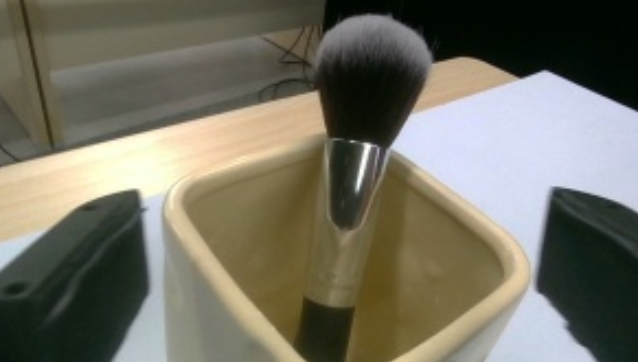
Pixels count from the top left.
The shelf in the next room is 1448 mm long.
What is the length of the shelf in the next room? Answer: 1448 mm
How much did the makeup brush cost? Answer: The photo can't tell me what the brush cost.
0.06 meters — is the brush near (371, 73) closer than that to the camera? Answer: No.
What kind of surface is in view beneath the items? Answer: It is a light wooden table with a white sheet on it.
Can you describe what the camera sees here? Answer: A makeup brush with dark, grey-tipped bristles stands upright in a cream-coloured, square container with rounded corners. The container is on a white sheet laid over a light wooden table. Dark gripper fingers show at the left and right edges, and some thin cables are visible in the background.
